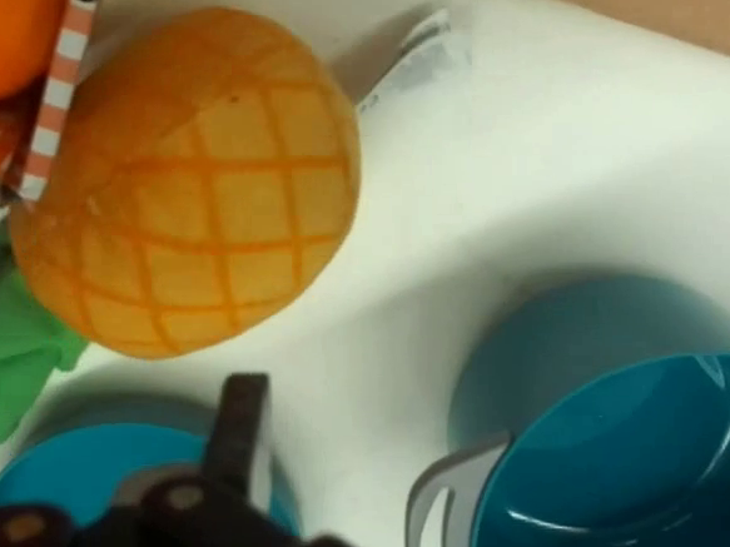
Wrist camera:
Q: Is the spot at [311, 468] less than 10 centimetres out from the lens?
A: no
Q: Locate a teal pot and estimate the distance from the camera (cm).
A: [645, 500], 32.4 centimetres
Q: Is it the case that the pineapple plush at [194, 185] is closer to the camera than the spot at [383, 160]?
A: yes
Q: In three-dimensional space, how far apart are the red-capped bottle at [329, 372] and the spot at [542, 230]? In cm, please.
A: I can't see the red-capped bottle here.
